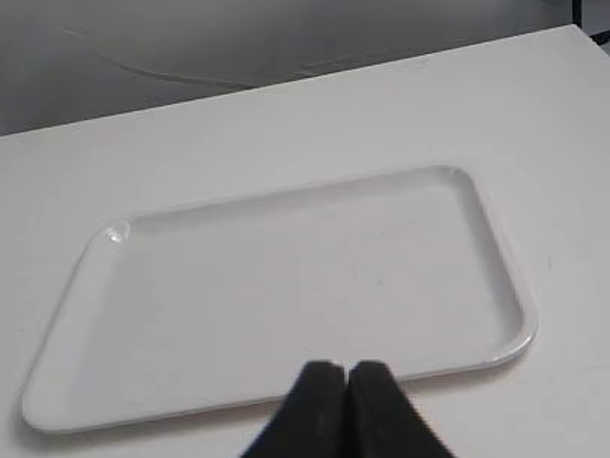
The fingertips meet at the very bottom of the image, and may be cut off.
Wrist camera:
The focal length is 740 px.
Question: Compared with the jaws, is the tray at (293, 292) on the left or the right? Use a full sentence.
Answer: To bring the tool in line with the tray at (293, 292), nudge it left.

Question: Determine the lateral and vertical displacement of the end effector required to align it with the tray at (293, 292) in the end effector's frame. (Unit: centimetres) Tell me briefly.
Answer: It's 2.2 centimeters left and 10.6 centimeters down.

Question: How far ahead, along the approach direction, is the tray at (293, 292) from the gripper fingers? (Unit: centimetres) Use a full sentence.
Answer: The along-axis distance from the fingertips to the tray at (293, 292) works out to 30.3 centimeters.

